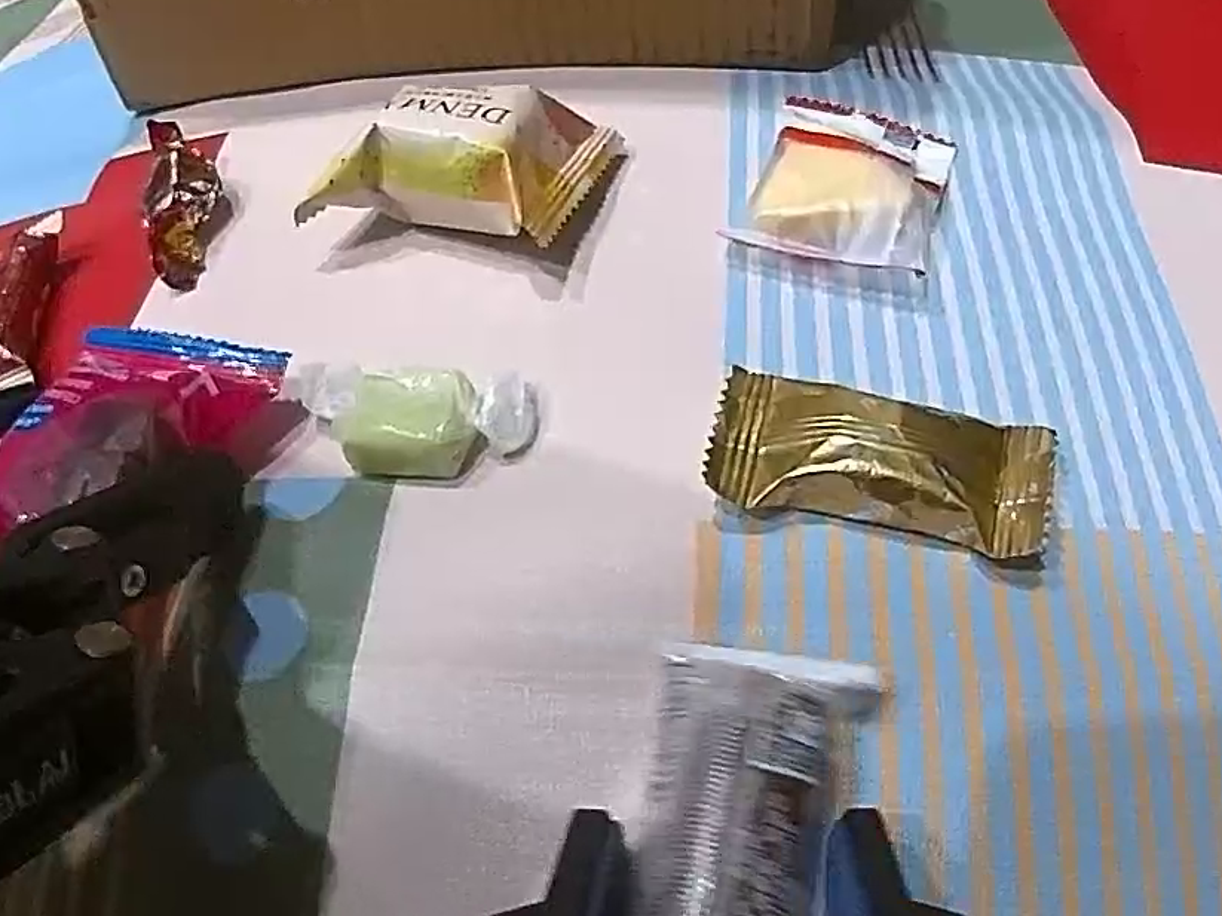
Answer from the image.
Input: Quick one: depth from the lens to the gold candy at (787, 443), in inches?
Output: About 6 inches.
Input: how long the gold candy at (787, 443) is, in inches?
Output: About 2 inches.
